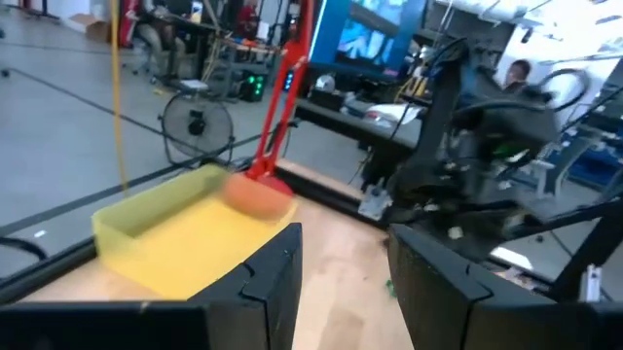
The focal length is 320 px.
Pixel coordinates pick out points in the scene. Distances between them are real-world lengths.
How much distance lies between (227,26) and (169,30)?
0.734m

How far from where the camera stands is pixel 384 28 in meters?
1.189

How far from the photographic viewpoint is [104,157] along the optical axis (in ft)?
7.293

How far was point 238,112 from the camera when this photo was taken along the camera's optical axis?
13.572 ft

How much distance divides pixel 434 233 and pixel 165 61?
453.6 centimetres

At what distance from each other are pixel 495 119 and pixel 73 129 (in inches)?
117.82

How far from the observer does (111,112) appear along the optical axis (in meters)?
2.976

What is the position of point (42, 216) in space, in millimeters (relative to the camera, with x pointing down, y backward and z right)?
(188, -1540, -1341)

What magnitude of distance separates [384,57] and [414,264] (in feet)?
4.339

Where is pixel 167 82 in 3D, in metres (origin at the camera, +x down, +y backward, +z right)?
(-1.265, -4.122, -1.920)

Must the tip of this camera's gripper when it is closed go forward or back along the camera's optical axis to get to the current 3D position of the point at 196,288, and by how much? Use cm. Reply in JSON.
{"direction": "forward", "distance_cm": 23.9}

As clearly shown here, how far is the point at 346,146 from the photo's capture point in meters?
4.331

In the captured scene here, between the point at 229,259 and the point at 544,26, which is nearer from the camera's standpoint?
the point at 229,259

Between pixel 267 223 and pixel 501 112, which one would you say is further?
pixel 267 223

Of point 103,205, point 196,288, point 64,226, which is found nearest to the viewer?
point 196,288

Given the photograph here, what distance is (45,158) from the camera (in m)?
1.992

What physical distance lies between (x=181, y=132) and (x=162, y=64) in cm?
217.5

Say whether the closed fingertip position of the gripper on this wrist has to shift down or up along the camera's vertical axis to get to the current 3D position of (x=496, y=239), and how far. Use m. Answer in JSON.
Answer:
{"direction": "down", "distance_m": 0.053}

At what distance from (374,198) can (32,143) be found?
246.4 centimetres

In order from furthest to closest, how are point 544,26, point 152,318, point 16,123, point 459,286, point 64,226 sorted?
point 544,26 > point 16,123 > point 64,226 > point 459,286 > point 152,318

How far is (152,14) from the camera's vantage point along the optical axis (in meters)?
3.859

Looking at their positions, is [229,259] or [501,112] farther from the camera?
[229,259]

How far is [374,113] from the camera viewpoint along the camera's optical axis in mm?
1130

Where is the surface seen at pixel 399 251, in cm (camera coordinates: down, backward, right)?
(2.1, -9.2, 2.5)

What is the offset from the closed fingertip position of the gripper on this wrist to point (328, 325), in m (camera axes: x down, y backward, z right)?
(0.175, -0.305, 0.009)

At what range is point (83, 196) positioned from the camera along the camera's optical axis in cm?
176.8

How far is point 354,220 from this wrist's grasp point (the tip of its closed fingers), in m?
0.607
